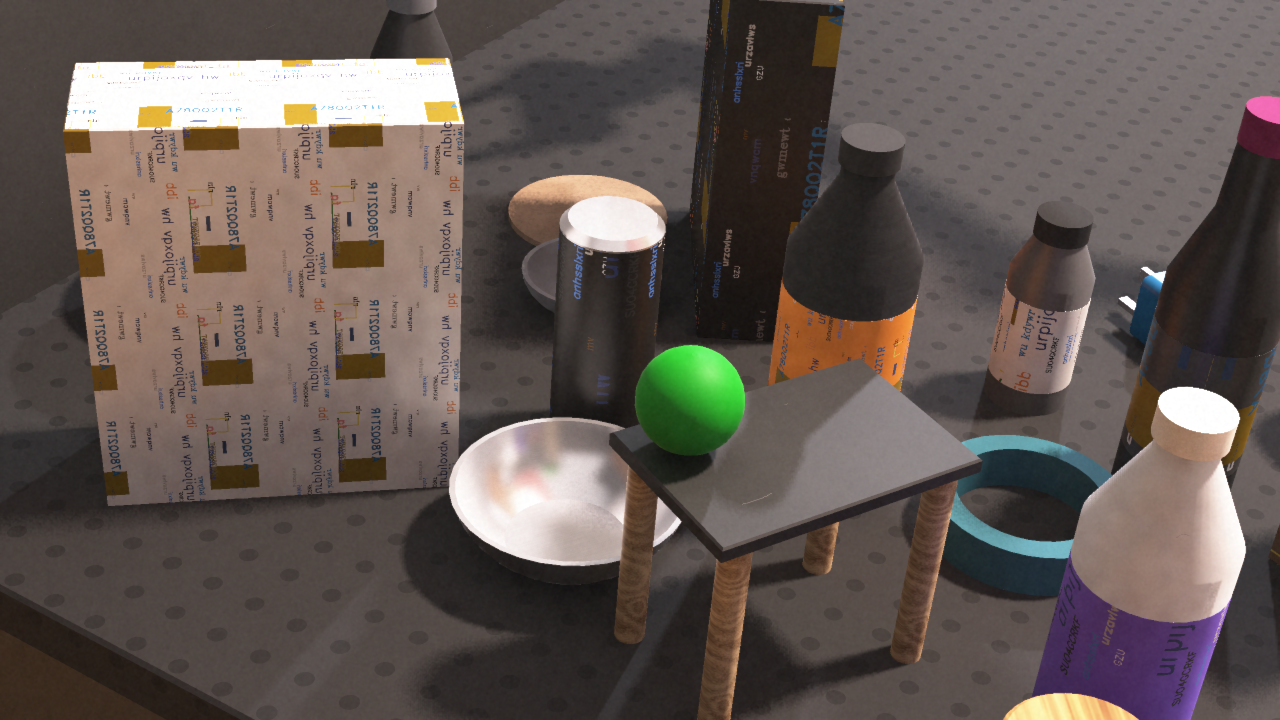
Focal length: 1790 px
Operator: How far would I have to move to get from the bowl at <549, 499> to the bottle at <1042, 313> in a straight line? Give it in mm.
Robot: 289 mm.
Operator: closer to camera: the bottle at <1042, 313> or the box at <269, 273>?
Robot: The box.
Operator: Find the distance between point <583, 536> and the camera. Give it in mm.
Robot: 884 mm.
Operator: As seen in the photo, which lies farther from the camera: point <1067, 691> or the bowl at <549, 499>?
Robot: The bowl at <549, 499>.
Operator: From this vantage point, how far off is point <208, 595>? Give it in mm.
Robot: 835 mm.
